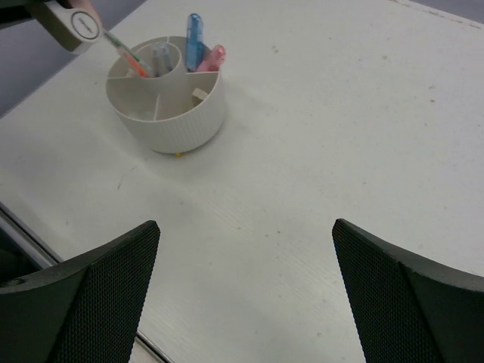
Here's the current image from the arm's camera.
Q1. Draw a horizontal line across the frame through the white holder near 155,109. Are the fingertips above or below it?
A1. below

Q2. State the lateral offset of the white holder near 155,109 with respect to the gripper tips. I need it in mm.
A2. 111 millimeters to the left

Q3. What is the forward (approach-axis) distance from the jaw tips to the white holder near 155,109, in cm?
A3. 21.9 centimeters

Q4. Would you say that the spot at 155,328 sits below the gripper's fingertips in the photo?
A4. yes

